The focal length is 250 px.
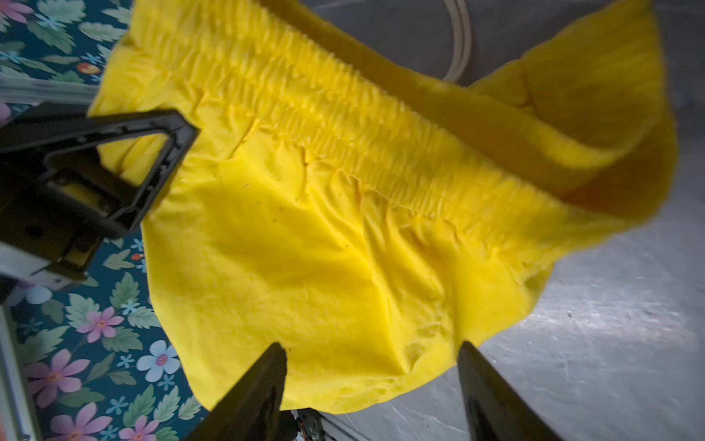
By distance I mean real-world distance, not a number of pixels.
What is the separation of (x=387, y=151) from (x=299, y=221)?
3.39 inches

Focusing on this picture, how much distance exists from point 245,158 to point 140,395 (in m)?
0.788

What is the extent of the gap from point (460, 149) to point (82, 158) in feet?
0.658

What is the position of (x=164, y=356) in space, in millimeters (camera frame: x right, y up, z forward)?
(-531, -347, 636)

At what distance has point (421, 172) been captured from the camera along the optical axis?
0.412 ft

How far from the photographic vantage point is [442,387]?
24.3 centimetres

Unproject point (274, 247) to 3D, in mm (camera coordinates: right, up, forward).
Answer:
(-69, -23, 180)

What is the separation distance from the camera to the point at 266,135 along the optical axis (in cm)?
13.7

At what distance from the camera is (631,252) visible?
134 mm

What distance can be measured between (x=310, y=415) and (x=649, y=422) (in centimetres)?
46.6

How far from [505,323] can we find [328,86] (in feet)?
0.553

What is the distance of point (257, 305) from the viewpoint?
178 millimetres

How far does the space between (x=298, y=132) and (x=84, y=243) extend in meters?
0.144

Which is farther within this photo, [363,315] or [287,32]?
[363,315]

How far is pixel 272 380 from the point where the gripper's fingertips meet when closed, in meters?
0.034

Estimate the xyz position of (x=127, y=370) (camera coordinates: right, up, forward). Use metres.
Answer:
(-0.578, -0.350, 0.588)

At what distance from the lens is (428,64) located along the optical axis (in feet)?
0.628

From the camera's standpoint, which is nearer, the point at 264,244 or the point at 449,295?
the point at 449,295

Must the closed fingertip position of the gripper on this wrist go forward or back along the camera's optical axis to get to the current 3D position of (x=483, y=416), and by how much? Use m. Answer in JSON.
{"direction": "back", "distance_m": 0.020}

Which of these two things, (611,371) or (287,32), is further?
(611,371)

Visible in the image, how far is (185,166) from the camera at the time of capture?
16.0 cm

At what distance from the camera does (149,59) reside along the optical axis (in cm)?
11.9

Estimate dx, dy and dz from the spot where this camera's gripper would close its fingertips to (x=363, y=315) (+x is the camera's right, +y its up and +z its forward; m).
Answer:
(-0.003, -0.019, 0.085)

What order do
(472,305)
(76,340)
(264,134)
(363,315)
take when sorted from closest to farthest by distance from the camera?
(264,134) < (472,305) < (363,315) < (76,340)

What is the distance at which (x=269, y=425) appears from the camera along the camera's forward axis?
8.1 centimetres

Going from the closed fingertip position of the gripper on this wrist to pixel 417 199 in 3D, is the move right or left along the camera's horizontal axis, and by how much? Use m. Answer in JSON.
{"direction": "right", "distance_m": 0.027}

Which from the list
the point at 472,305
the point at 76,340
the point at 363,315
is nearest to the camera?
the point at 472,305
